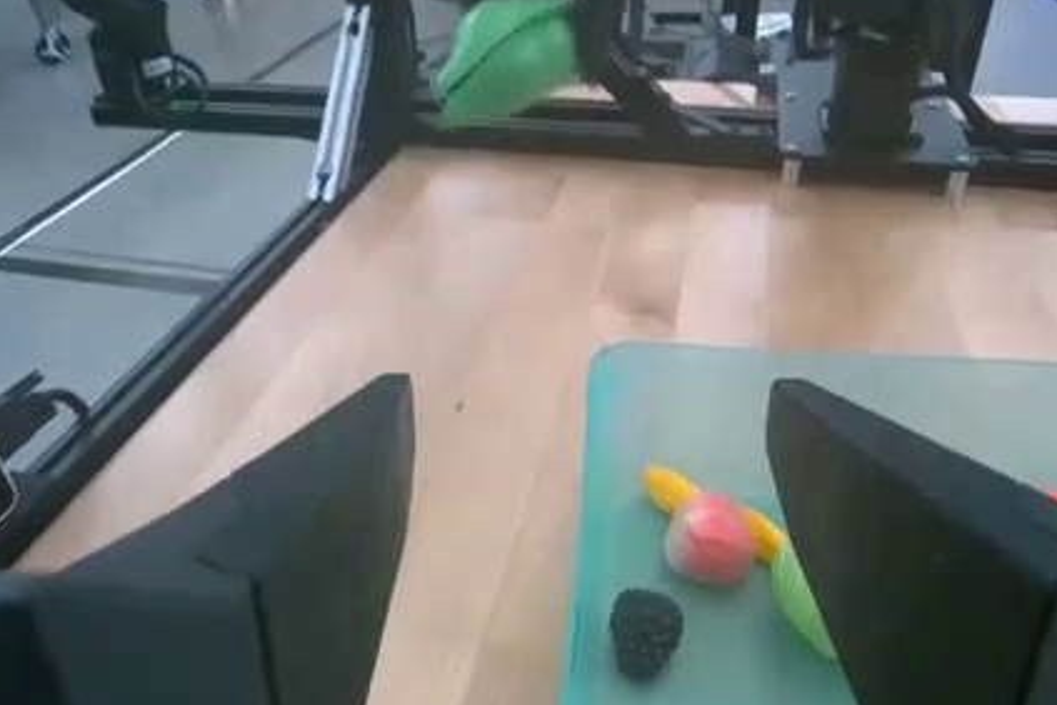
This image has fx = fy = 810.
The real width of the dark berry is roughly 2.2 centimetres.
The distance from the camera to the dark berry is 25.8 centimetres.
